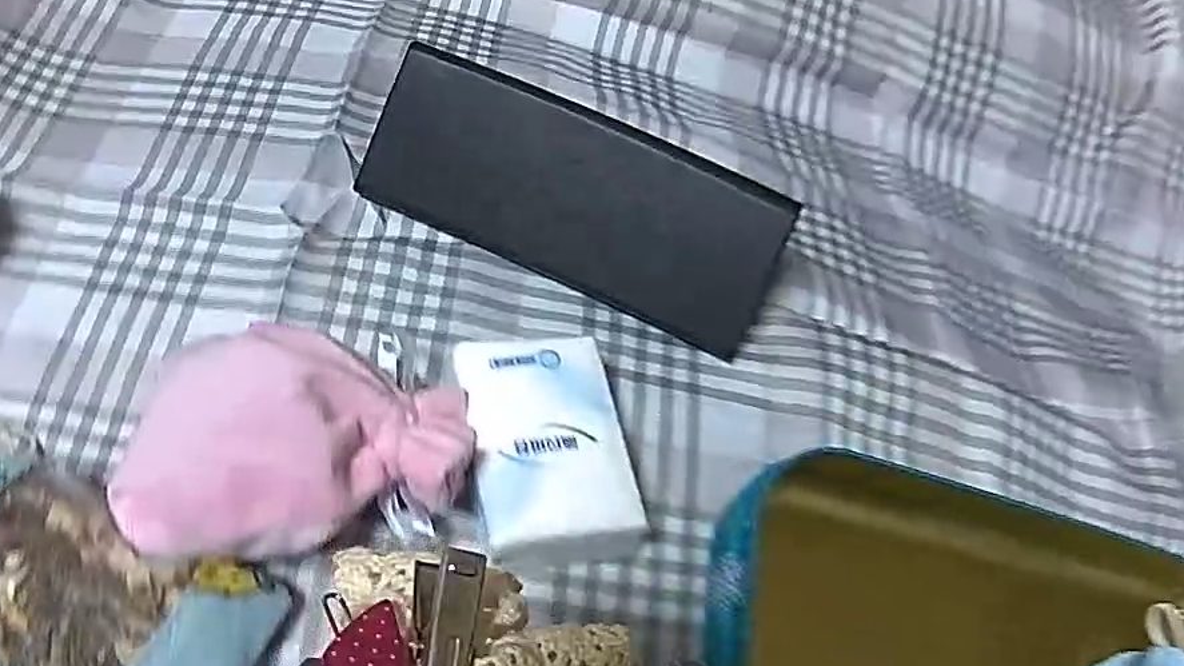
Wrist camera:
estimated width of the pink pouch: 2.7 inches
bigger (the white tissue pack or the pink pouch): The pink pouch
the black prism box length: 6.4 inches
